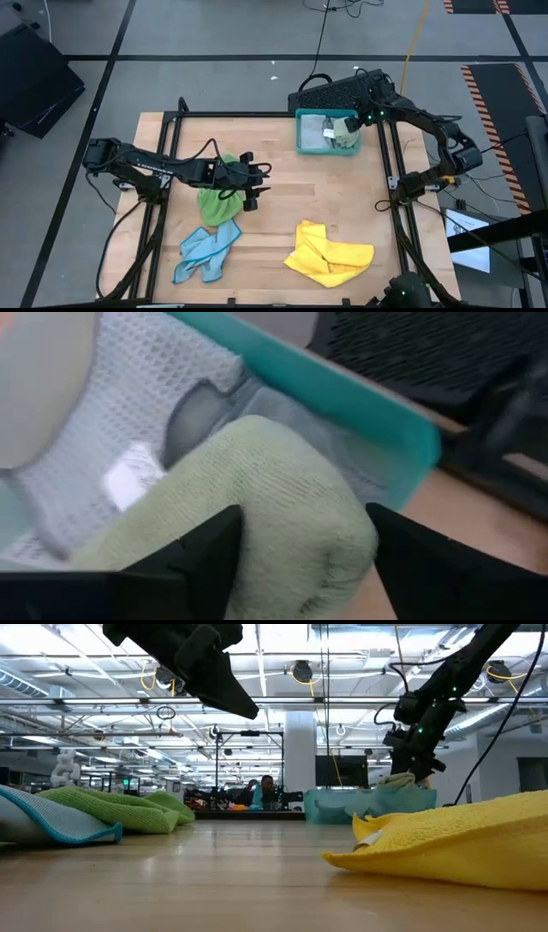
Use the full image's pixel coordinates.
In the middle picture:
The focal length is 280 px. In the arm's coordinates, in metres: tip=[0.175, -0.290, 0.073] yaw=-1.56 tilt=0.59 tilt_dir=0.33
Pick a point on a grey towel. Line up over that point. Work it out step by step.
Grey towel: pixel (137, 406)
Going straight down, the gripper lands at: (302, 515)
Error right in the picture ≈ -0.120 m
Error up in the picture ≈ 0.077 m
Picture right, in the arm's axes = (cos(yaw), sin(yaw)) = (cos(-1.56), sin(-1.56)) = (0.011, -1.000)
Picture up, in the arm's axes = (-sin(yaw), cos(yaw)) = (1.000, 0.011)
Move = error right × picture right + error up × picture up = -0.120 × (0.011, -1.000) + 0.077 × (1.000, 0.011) = (0.076, 0.121) m
New position = tip + move = (0.175, -0.290) + (0.076, 0.121) = (0.251, -0.169) m
Length of the move = √(0.076² + 0.121²) = 0.143 m
Lined up already (within 0.02 m)? 0.143 ≥ 0.02, so no
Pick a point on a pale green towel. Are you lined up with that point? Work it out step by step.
Pale green towel: pixel (282, 517)
Going straight down, the gripper lands at: (302, 515)
Error right in the picture ≈ -0.005 m
Error up in the picture ≈ -0.001 m
Picture right, in the arm's axes = (cos(yaw), sin(yaw)) = (cos(-1.56), sin(-1.56)) = (0.011, -1.000)
Picture up, in the arm's axes = (-sin(yaw), cos(yaw)) = (1.000, 0.011)
Move = error right × picture right + error up × picture up = -0.005 × (0.011, -1.000) + (-0.001) × (1.000, 0.011) = (-0.001, 0.005) m
New position = tip + move = (0.175, -0.290) + (-0.001, 0.005) = (0.174, -0.285) m
Length of the move = √((-0.001)² + 0.005²) = 0.005 m
Lined up (within 0.02 m)? 0.005 < 0.02, so yes
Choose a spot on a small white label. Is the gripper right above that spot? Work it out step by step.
Small white label: pixel (133, 475)
Going straight down, the gripper lands at: (302, 515)
Error right in the picture ≈ -0.117 m
Error up in the picture ≈ 0.027 m
Picture right, in the arm's axes = (cos(yaw), sin(yaw)) = (cos(-1.56), sin(-1.56)) = (0.011, -1.000)
Picture up, in the arm's axes = (-sin(yaw), cos(yaw)) = (1.000, 0.011)
Move = error right × picture right + error up × picture up = -0.117 × (0.011, -1.000) + 0.027 × (1.000, 0.011) = (0.026, 0.117) m
New position = tip + move = (0.175, -0.290) + (0.026, 0.117) = (0.201, -0.173) m
Length of the move = √(0.026² + 0.117²) = 0.120 m
Lined up (within 0.02 m)? 0.120 ≥ 0.02, so no
